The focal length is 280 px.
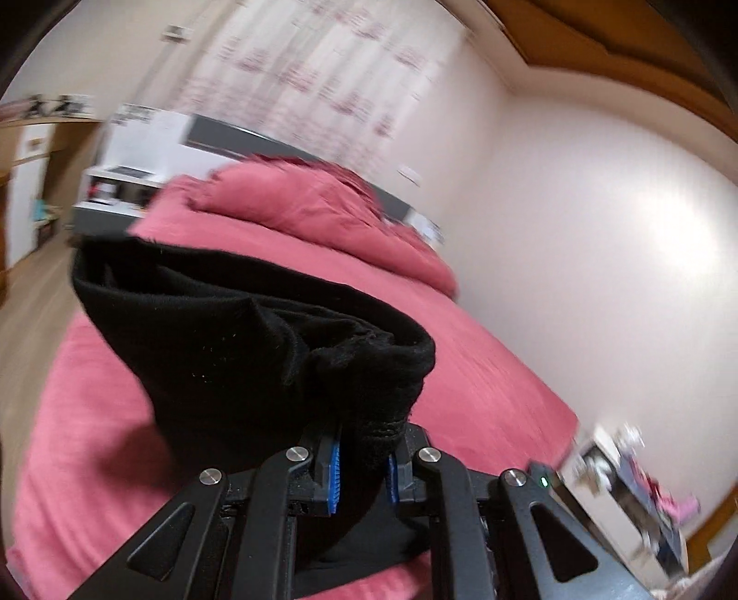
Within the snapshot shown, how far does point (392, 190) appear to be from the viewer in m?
2.403

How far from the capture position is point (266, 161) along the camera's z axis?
1512 millimetres

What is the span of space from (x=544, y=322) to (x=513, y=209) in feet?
3.636

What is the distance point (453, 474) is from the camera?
0.066 meters

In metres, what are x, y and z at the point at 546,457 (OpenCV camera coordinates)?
(0.518, 0.387, 0.612)

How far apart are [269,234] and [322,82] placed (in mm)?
1384

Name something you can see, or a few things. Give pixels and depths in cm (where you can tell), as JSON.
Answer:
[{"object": "heaped pink duvet", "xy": [300, 204], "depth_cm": 123.9}, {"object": "pink bed", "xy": [484, 384], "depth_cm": 82.9}, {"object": "black pants", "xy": [230, 346]}, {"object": "cluttered low stand", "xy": [623, 471]}]

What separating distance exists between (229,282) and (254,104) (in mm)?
1998

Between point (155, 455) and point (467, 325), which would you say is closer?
point (155, 455)

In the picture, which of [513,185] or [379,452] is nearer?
[379,452]

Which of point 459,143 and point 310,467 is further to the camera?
point 459,143

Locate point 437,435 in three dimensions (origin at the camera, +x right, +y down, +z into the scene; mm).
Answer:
(140, 216, 490)

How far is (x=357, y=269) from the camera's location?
1271mm

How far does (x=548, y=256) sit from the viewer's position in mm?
1971

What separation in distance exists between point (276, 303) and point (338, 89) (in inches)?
86.66

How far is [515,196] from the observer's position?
224.0 centimetres

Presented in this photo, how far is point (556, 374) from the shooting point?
1799mm

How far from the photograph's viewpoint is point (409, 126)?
6.757 feet
